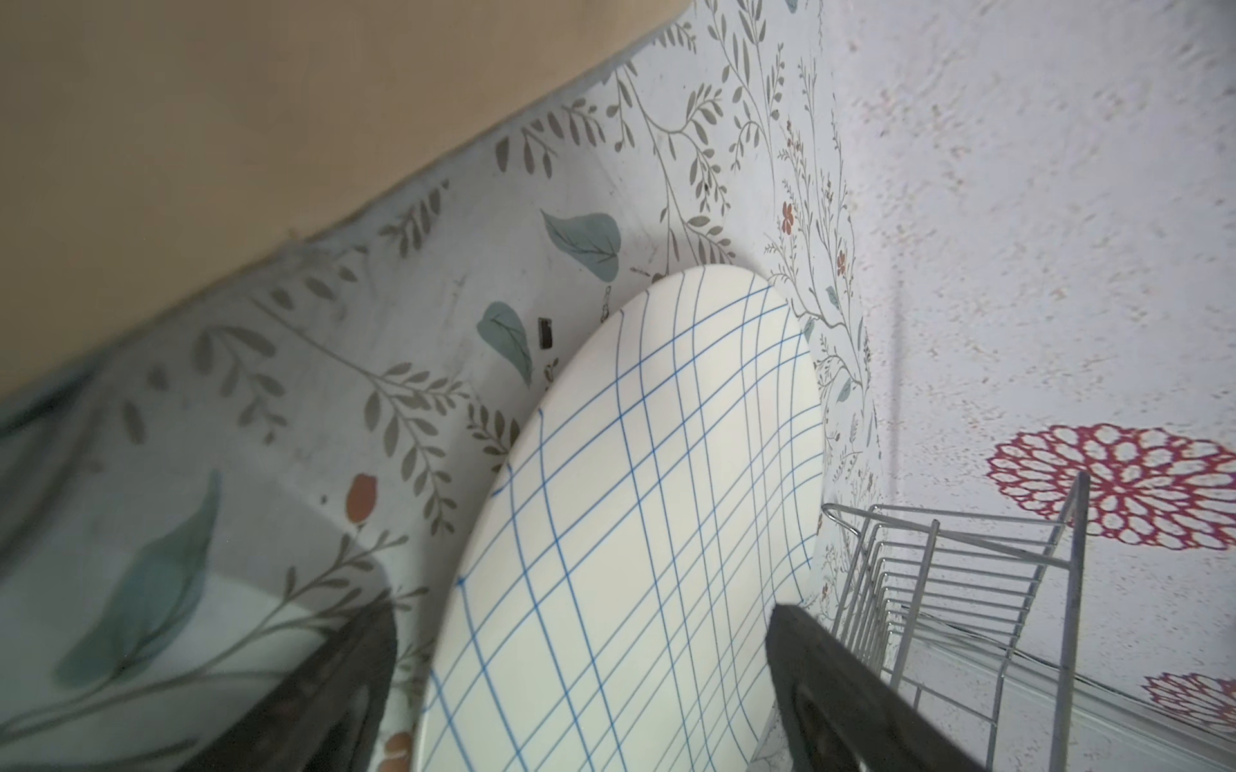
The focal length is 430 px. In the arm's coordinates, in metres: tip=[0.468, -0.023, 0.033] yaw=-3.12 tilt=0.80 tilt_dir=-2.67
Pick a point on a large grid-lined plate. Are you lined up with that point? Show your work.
Large grid-lined plate: at (637, 553)
Spot straight below the gripper: (506, 578)
Offset right in the picture ≈ 0.057 m
Offset up in the picture ≈ -0.015 m, ignoring height (the point only appears above the landing spot because of the viewpoint)
Picture right, in the arm's axes = (cos(yaw), sin(yaw)) = (cos(-3.12), sin(-3.12)) = (-1.000, -0.022)
Picture up, in the arm's axes = (-sin(yaw), cos(yaw)) = (0.022, -1.000)
Move = offset right * picture right + offset up * picture up = 0.057 * (-1.000, -0.022) + (-0.015) * (0.022, -1.000) = (-0.057, 0.014) m
Target = tip + move = (0.468, -0.023) + (-0.057, 0.014) = (0.411, -0.009) m
Distance to move = sqrt((-0.057)^2 + 0.014^2) = 0.059 m
Lined up (within 0.02 m)? 0.059 >= 0.02, so no
